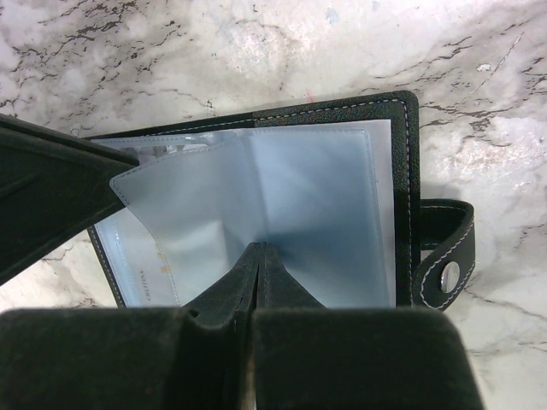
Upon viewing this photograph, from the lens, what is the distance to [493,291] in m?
0.133

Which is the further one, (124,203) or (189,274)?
(189,274)

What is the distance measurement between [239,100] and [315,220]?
2.19 inches

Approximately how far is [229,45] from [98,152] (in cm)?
6.2

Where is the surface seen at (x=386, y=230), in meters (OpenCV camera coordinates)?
(0.041, 0.009, 0.123)

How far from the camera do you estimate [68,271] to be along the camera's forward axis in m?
0.200

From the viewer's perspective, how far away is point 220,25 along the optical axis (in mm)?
122

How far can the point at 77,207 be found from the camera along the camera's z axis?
0.115 meters

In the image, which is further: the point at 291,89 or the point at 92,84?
the point at 92,84

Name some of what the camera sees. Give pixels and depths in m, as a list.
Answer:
- card holder (402,171): 0.117 m
- pale card (142,256): 0.163 m
- snap strap (444,271): 0.097 m

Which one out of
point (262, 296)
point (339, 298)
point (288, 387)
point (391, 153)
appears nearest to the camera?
point (288, 387)

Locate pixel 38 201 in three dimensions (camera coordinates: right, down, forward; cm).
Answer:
(-7.6, -0.2, 10.7)

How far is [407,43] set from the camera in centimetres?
10.8

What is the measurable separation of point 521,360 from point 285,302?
126mm

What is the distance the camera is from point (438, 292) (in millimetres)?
99

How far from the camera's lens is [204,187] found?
141 millimetres

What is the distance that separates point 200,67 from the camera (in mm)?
130
